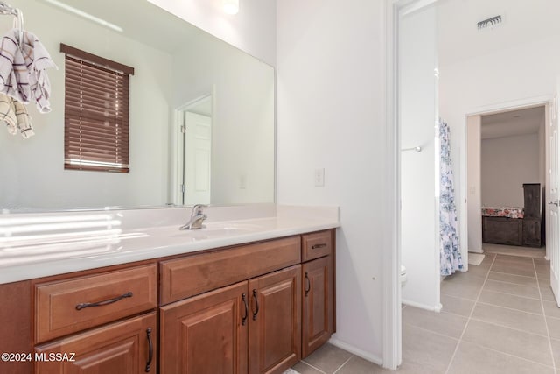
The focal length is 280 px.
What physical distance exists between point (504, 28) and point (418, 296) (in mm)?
3128

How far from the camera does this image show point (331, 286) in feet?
5.65

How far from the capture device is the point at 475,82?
12.2ft

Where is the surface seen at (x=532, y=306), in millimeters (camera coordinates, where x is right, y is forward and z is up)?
(2127, 2348, -1003)

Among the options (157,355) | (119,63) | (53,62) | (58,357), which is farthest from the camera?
(119,63)

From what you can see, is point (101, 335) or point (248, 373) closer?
point (101, 335)

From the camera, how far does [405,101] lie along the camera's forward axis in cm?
250

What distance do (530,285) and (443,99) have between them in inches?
97.9

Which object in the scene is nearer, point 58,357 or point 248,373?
point 58,357

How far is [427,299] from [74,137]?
268 centimetres

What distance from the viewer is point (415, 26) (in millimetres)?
2451

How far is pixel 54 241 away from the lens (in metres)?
1.05

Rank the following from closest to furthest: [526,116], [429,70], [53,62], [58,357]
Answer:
[58,357]
[53,62]
[429,70]
[526,116]

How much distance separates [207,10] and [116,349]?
1.78 m

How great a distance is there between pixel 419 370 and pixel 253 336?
978 mm

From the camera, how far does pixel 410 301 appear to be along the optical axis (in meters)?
2.43

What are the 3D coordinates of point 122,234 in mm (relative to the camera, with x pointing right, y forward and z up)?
(-701, 1236, -210)

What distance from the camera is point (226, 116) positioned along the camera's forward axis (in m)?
1.91

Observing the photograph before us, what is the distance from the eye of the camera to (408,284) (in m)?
2.46

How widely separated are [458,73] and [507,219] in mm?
2977

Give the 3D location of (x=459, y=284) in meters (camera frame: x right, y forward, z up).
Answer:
(1.90, 2.94, -1.03)

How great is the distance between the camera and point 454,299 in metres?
2.53

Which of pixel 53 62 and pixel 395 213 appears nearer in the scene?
pixel 53 62
